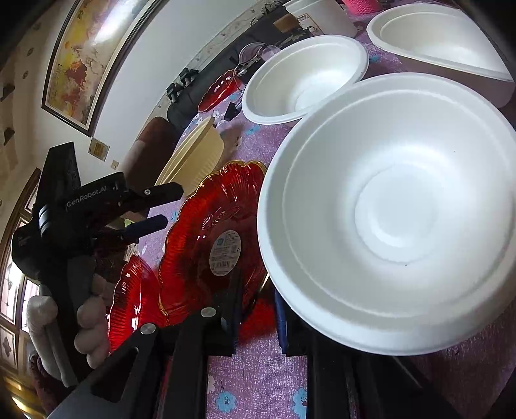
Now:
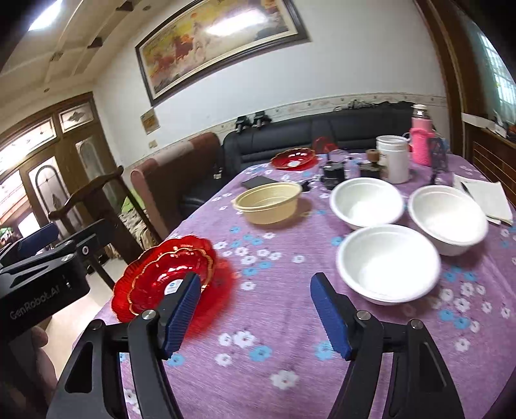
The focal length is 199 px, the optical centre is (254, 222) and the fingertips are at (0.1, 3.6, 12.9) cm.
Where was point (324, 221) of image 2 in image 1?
[259, 140]
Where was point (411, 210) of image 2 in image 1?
[380, 44]
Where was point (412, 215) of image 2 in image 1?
[389, 52]
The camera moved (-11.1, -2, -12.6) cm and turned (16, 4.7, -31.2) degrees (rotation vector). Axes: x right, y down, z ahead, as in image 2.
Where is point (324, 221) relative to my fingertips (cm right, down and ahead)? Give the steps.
In image 1: (259, 140)
Lens distortion: small
With the camera's turn undone = (259, 140) rotated by (-16, -4.7, 31.2) degrees = (268, 206)
Shift in x = 268 - 324 = -56 px
Pixels from centre = 268 - 254 = 14 px
Depth = (focal length · move right - pixels from centre · move ahead) / shift = (199 · (-11.1) - 14 · (-12.6)) / (-56) = (-2208.9 - (-176.4)) / (-56) = -2032.5 / (-56) = 36.3 cm
Right of the camera ≈ 13.3 cm
Down from the camera ≈ -0.2 cm
From the fingertips = (right, down, depth) - fingertips = (13.3, -0.2, 36.3) - (0.1, 3.6, 12.9) = (13.2, -3.8, 23.4) cm
Is that point where the fingertips would close? no
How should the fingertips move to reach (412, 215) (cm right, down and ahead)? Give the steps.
In image 1: (389, 52)
Lens distortion: too large to triangulate
Depth by eye ≈ 22.1 cm
Right of the camera ≈ 22.9 cm
Down from the camera ≈ -1.1 cm
From the fingertips = (right, down, depth) - fingertips = (22.9, -1.1, 22.1) - (0.1, 3.6, 12.9) = (22.8, -4.7, 9.2) cm
Is that point where the fingertips would close? no
